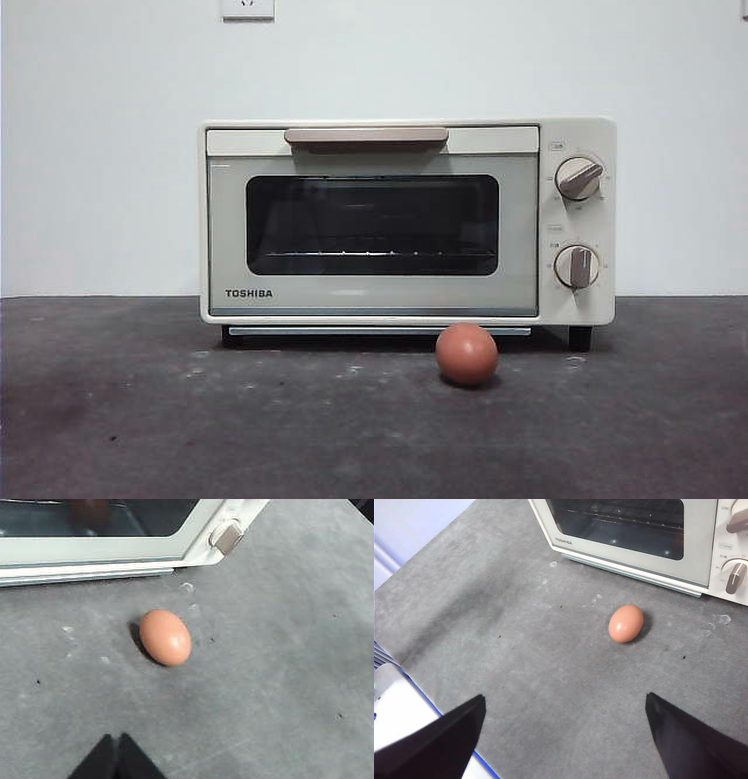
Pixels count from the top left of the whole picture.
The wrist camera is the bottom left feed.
For alignment with the egg at x=166, y=637, the direction of travel is right.
The fingertips would draw even with the egg at x=166, y=637 after a forward move of 0.323 meters.
